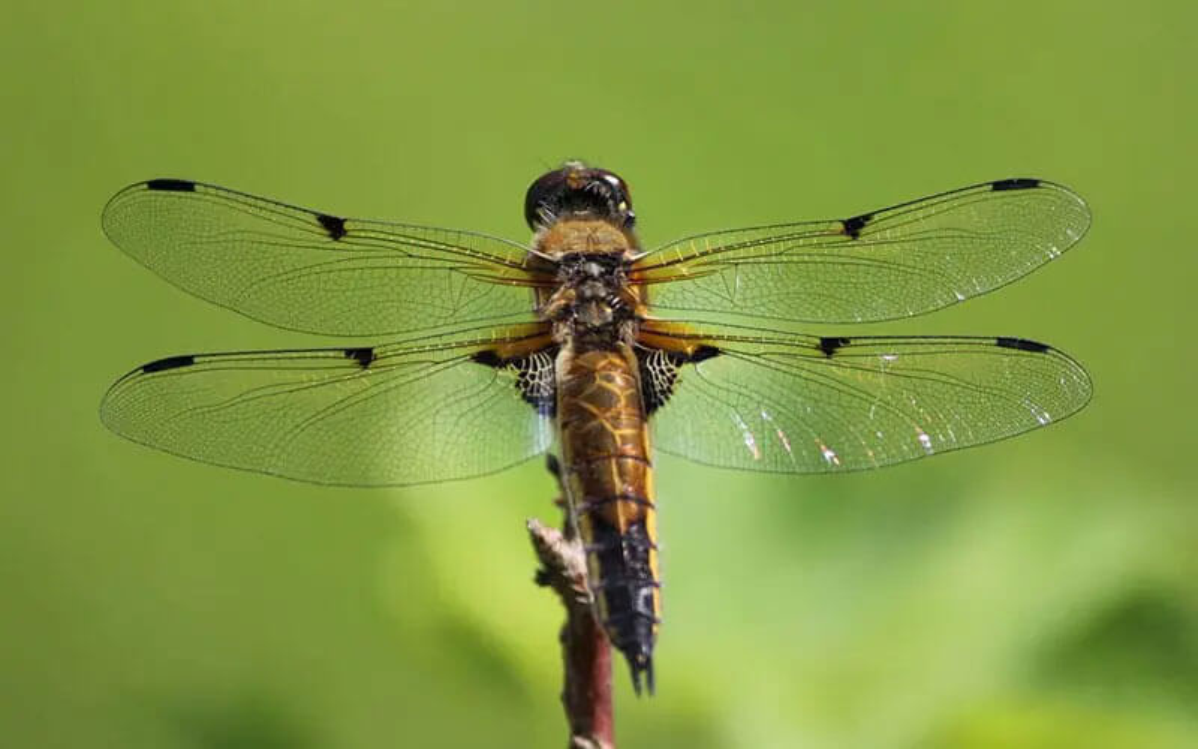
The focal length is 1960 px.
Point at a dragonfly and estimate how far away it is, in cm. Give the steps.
Location: (595, 349)
Opposite edges: (108, 394), (1066, 357)
Size in pixels = sqrt((1066 - 108)^2 + (394 - 357)^2) = 959 px
Actual size ≈ 7.2 cm
Depth = focal length * actual size / size in pixels = 1960 * 7.2 / 959 = 14.7 cm
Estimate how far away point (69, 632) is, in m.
0.194
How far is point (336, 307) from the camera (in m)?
0.149
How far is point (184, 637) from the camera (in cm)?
19.6
